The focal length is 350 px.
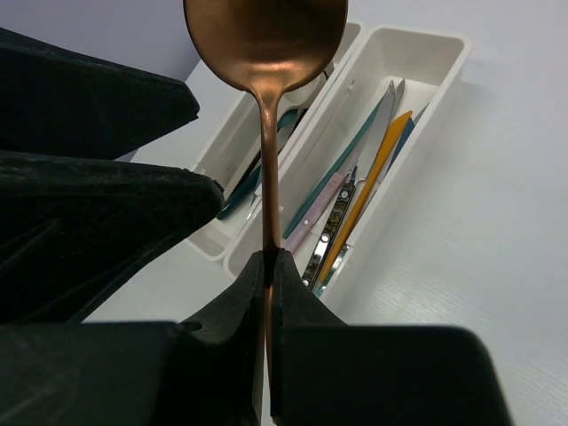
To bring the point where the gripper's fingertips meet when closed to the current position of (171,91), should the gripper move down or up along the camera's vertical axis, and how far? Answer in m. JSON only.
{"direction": "up", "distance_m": 0.062}

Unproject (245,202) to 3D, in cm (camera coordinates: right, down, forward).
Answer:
(-4.4, -1.4, 38.7)

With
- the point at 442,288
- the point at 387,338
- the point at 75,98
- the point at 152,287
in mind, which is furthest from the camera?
the point at 152,287

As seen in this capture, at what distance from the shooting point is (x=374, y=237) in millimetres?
303

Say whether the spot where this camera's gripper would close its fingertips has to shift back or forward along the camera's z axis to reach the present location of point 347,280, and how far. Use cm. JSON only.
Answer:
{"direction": "forward", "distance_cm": 13.9}

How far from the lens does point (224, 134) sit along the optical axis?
1.207ft

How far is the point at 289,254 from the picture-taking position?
0.461ft

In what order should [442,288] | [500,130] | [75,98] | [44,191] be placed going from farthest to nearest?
[500,130]
[442,288]
[75,98]
[44,191]

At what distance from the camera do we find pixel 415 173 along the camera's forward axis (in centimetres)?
32.1

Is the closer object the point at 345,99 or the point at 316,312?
the point at 316,312

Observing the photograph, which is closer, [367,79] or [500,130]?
[500,130]

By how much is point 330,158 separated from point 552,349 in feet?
0.78

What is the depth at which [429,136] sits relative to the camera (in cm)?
30.1

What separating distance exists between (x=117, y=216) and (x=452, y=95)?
0.30 meters

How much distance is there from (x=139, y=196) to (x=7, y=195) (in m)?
0.03

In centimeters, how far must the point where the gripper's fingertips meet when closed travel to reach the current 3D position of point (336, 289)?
13.6

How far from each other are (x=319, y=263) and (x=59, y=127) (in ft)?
0.78

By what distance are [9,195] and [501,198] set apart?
318mm

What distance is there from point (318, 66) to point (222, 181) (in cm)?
28.4

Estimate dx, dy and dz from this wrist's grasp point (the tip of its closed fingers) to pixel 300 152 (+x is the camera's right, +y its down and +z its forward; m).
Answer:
(0.018, -0.076, 0.166)

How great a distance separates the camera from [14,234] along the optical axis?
7.3cm

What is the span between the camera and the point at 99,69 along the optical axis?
109 mm

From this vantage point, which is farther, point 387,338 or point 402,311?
point 402,311

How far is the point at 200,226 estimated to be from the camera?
3.81 inches

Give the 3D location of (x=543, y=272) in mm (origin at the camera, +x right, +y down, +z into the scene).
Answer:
(190, 42, 255)

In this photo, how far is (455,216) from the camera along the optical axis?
0.970ft

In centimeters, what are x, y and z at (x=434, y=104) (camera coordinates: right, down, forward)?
(11.7, -8.7, 27.3)
